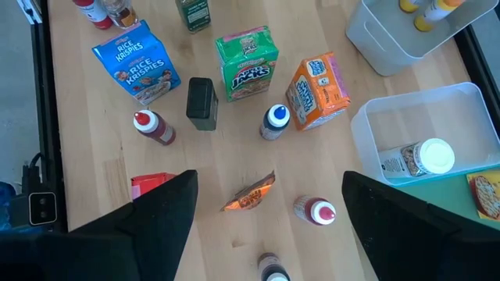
<question>A robot computes the horizontal offset from the small red-capped bottle located at (x=151, y=126) to the white lid located at (x=436, y=153) in image pixels, with x increasing rightward. Is that offset positive or negative?
a. negative b. positive</question>
<answer>b. positive</answer>
<question>Printed on a clear overhead transparency and flipped over, which side of the small red-capped bottle located at (x=151, y=126) would the white lid located at (x=436, y=153) show up on, left or right?
a. right b. left</question>
<answer>b. left</answer>
